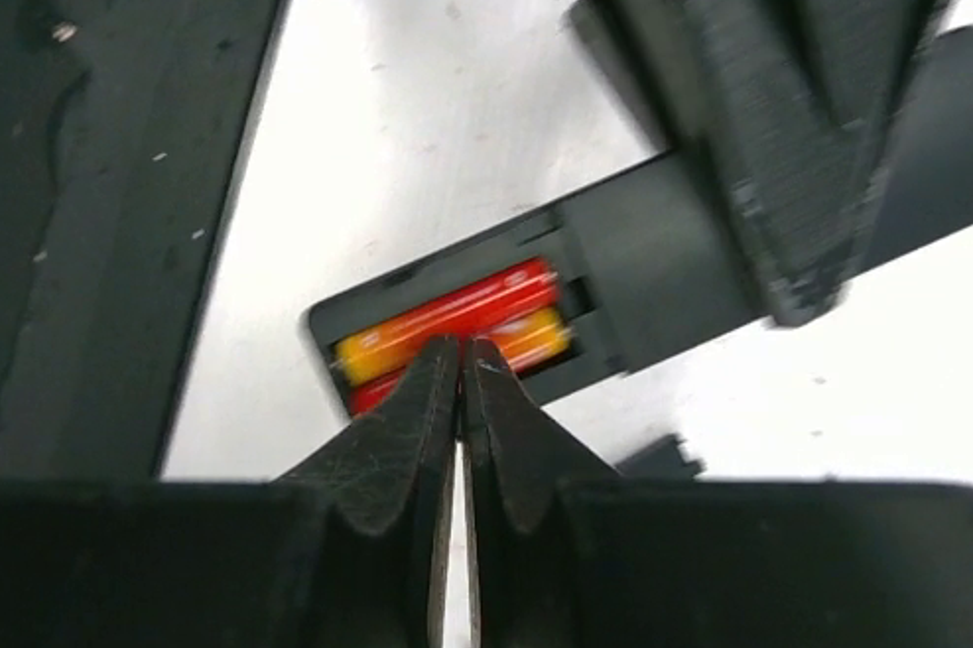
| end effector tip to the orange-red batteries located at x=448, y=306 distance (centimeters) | 1 |
